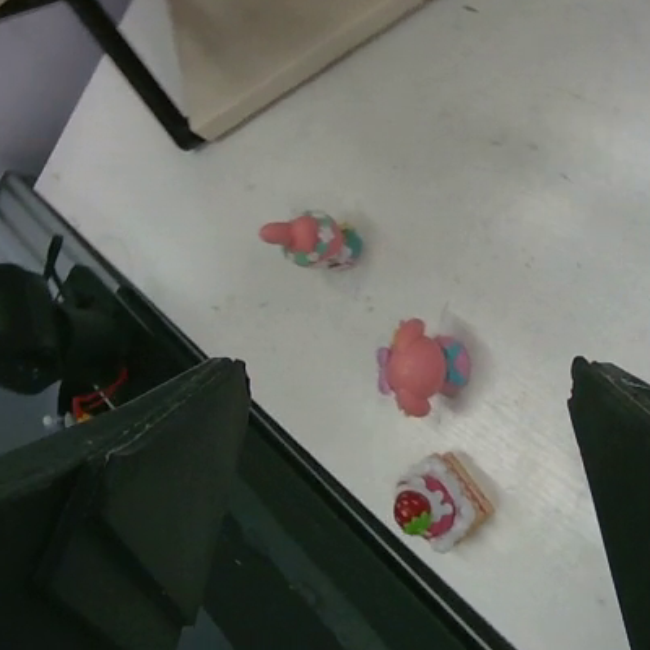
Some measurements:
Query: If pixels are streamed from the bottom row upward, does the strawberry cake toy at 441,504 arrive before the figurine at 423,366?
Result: yes
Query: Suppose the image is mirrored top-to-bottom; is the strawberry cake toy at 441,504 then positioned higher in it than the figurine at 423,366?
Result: yes
